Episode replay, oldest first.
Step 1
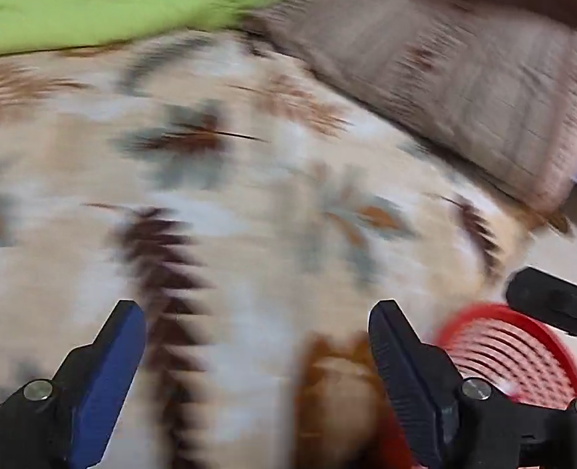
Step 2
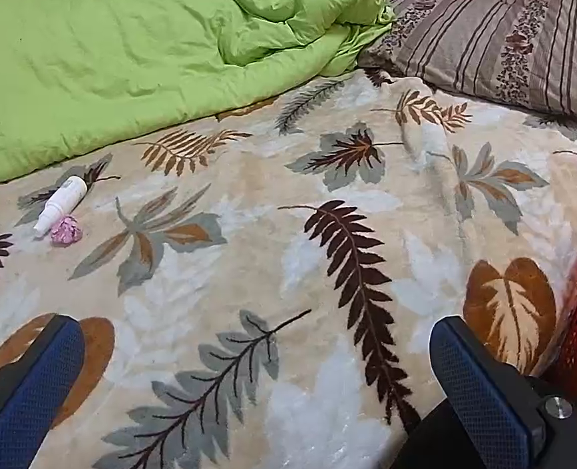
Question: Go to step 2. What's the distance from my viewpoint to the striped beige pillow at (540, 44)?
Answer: ~51.7 centimeters

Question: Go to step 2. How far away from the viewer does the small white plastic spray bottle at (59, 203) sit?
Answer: ~41.3 centimeters

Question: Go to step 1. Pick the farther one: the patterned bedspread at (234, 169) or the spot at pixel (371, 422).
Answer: the patterned bedspread at (234, 169)

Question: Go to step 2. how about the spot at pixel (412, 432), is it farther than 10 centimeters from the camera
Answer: yes

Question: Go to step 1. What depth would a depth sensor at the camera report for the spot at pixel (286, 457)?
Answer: ~22.2 centimeters

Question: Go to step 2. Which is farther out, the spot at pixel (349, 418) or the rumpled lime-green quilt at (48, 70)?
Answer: the rumpled lime-green quilt at (48, 70)

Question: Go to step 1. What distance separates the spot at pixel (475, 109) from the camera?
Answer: ~50.2 centimeters

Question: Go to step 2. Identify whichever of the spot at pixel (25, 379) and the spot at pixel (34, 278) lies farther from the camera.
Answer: the spot at pixel (34, 278)

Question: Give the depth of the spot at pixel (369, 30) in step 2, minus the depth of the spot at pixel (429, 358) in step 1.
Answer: 63.4 centimeters

